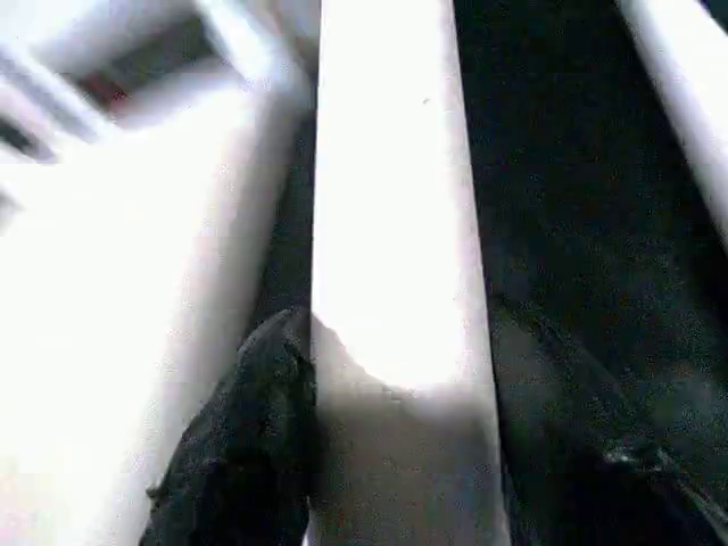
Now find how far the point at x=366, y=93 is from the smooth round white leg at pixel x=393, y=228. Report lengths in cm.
3.8 centimeters
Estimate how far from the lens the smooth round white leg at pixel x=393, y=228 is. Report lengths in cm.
10.0 centimeters
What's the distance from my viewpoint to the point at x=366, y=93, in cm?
11.3 centimeters
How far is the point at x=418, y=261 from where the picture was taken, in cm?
9.7 centimeters
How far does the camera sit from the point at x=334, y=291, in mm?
99 millimeters
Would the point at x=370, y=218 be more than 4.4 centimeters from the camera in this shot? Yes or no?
yes
